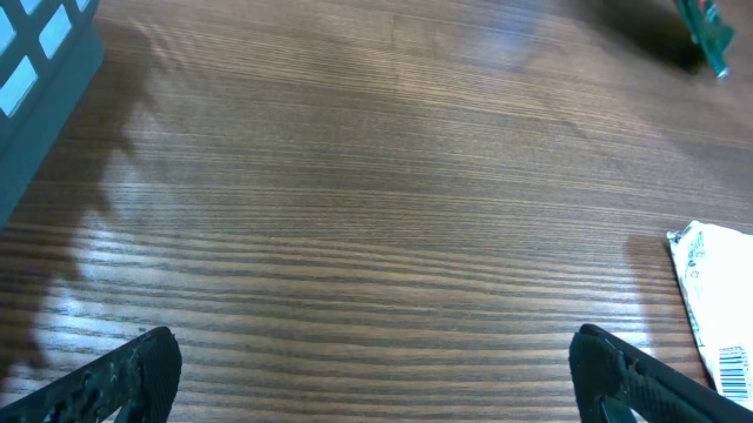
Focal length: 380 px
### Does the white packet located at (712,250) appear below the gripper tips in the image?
No.

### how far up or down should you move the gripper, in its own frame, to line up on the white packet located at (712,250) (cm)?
Shift 5.7 cm down.

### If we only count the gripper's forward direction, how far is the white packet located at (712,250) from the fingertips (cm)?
About 13.7 cm, forward only.

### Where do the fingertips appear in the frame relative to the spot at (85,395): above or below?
In the frame, the fingertips are above the spot at (85,395).

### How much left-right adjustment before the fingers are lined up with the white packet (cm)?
Probably 21.5 cm to the right.

